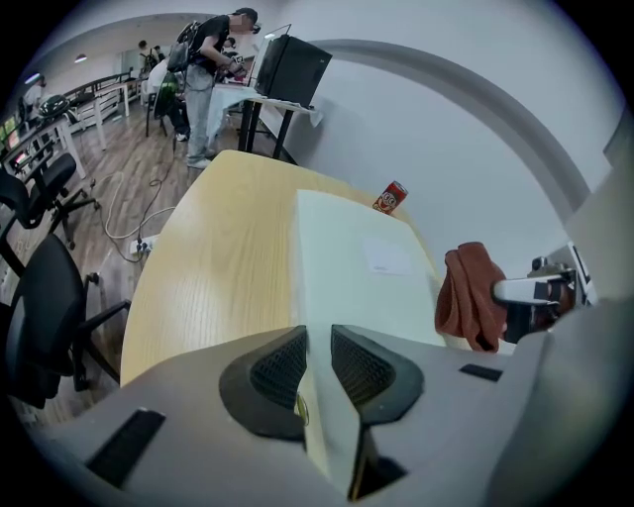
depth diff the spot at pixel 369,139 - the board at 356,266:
77.8cm
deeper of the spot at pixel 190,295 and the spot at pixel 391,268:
The spot at pixel 391,268
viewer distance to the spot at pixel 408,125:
70.0cm
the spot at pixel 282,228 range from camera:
22.2cm
